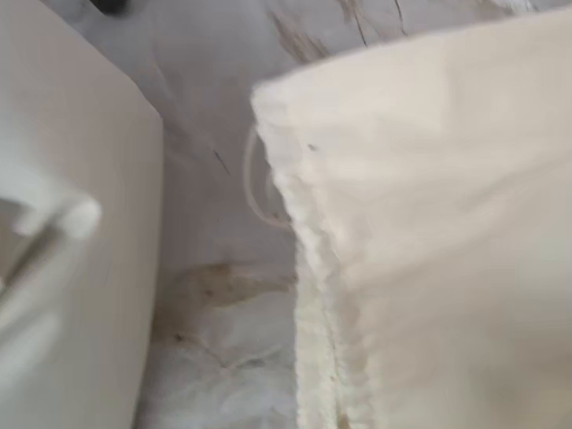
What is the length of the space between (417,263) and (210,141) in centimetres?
14.5

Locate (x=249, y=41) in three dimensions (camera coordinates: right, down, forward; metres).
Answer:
(-0.016, -0.086, 0.300)

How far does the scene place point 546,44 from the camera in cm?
15.2

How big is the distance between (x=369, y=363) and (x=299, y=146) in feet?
0.243

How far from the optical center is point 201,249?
0.855ft

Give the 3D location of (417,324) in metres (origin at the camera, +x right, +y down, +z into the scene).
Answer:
(0.045, 0.035, 0.176)

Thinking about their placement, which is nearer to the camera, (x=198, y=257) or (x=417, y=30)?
(x=198, y=257)

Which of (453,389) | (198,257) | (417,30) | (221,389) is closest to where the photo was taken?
(453,389)

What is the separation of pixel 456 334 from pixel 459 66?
0.084m

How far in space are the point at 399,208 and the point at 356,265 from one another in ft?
0.070

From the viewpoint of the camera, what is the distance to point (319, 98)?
16.0 centimetres

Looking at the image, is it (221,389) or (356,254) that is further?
(221,389)

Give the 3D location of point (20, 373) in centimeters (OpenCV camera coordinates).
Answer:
(-6.4, 3.8, 15.6)

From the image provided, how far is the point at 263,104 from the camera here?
0.537 feet

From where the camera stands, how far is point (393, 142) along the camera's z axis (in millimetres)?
158

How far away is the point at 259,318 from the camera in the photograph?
0.244 metres

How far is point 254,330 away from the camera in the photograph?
243mm

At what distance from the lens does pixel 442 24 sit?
0.289m

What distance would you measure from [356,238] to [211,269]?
0.366 ft

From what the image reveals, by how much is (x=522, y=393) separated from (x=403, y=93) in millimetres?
101

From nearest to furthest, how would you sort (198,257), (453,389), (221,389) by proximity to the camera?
(453,389), (221,389), (198,257)

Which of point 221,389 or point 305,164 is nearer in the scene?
point 305,164

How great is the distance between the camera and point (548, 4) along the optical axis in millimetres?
285
